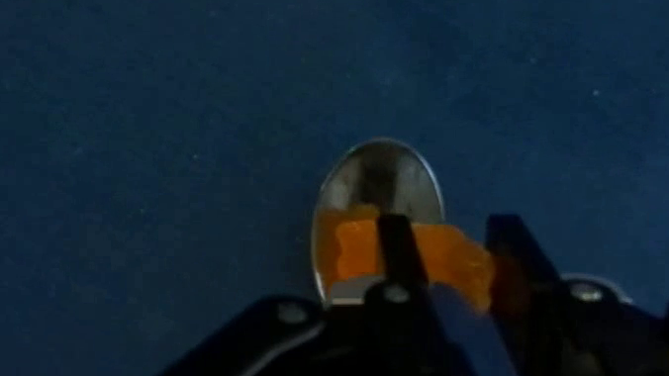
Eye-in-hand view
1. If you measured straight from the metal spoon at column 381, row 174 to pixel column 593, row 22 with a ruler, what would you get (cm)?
~6.9 cm
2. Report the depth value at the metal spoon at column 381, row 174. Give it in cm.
It's 19.0 cm away.
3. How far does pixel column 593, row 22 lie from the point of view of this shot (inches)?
Approximately 7.6 in.
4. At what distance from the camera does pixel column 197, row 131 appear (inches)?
Its depth is about 7.5 in.
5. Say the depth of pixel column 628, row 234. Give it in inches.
It's about 7.6 in away.
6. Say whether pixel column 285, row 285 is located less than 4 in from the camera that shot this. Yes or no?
no
